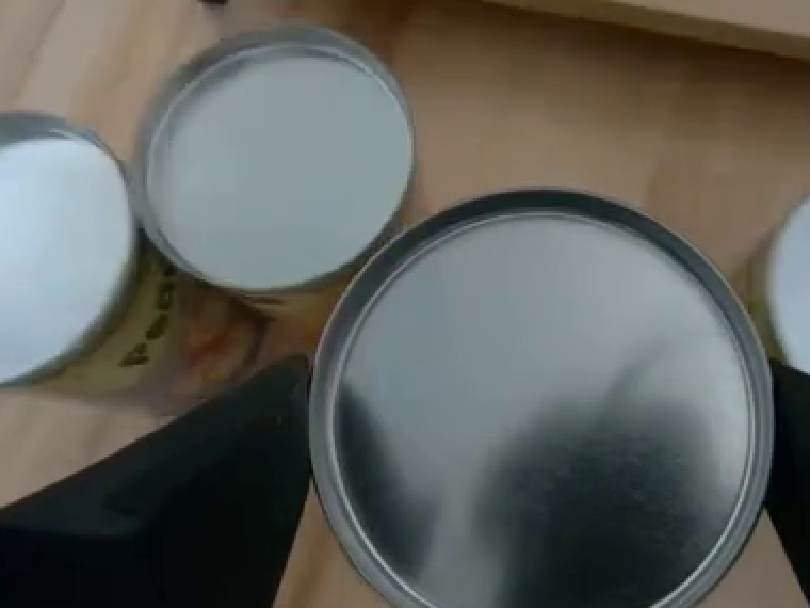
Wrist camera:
If someone said the camera shows the table can @ 18,291 on the gripper's right, would you agree or disagree? disagree
If a divider were set up midway between the round shiny-topped can @ 544,400 and the table can @ 18,291, which compartment would the table can @ 18,291 end up in, from the camera's view: left or right? left
Compared with the table can @ 18,291, does the round shiny-topped can @ 544,400 have more room between it and the photo's bottom edge? no
If I tell someone to run a cable straight from the camera to one object, which needs less cable, the table can @ 18,291 or the round shiny-topped can @ 544,400? the round shiny-topped can
